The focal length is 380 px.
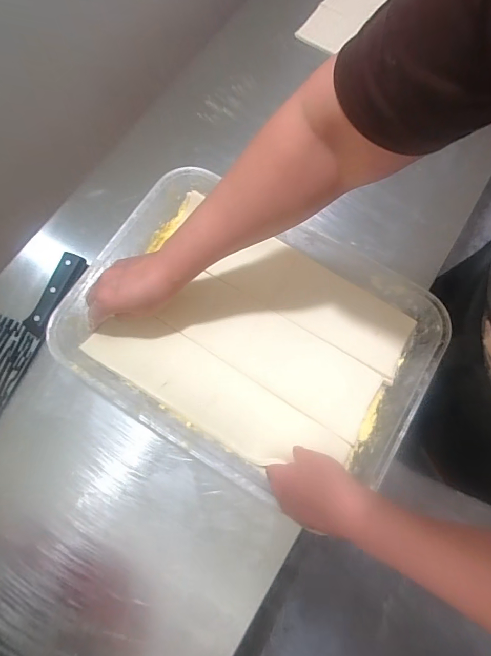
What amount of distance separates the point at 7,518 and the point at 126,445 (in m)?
0.149

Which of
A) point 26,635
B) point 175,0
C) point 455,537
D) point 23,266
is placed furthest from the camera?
point 175,0

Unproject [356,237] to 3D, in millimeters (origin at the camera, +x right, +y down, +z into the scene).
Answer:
(156, -126, 527)

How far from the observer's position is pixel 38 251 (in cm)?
50.4

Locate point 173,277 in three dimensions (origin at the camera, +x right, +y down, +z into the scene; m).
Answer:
(-0.071, -0.049, 0.371)

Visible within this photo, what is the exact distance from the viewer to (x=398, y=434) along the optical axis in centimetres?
39.2

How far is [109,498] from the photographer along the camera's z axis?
1.410ft

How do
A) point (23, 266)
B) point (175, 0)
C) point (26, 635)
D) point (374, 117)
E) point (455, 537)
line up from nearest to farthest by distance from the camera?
point (374, 117) < point (455, 537) < point (26, 635) < point (23, 266) < point (175, 0)

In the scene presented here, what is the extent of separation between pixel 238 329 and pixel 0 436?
0.308 metres

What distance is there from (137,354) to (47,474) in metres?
0.172

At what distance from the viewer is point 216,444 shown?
41.0cm

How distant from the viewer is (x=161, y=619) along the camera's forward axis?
394 mm

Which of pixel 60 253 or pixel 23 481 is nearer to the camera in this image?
pixel 23 481

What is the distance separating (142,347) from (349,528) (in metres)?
0.288

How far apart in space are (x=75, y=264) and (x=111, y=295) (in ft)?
0.444

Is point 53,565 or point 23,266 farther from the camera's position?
point 23,266

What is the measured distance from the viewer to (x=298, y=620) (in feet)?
3.275

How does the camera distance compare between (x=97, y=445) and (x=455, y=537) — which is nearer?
(x=455, y=537)

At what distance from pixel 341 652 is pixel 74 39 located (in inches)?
64.12

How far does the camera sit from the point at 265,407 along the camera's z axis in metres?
0.437

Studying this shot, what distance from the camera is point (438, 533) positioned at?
0.270 metres

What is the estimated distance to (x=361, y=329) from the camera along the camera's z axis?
0.468m

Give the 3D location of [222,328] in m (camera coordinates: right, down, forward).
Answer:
(-0.028, 0.000, 0.460)
